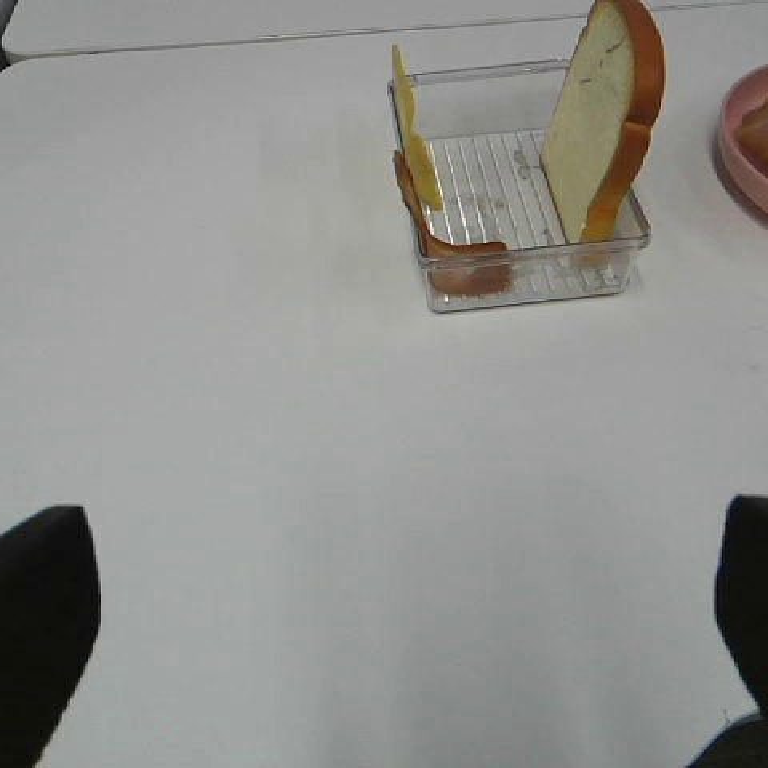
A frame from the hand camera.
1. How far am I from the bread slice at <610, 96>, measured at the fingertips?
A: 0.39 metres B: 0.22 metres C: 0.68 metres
A
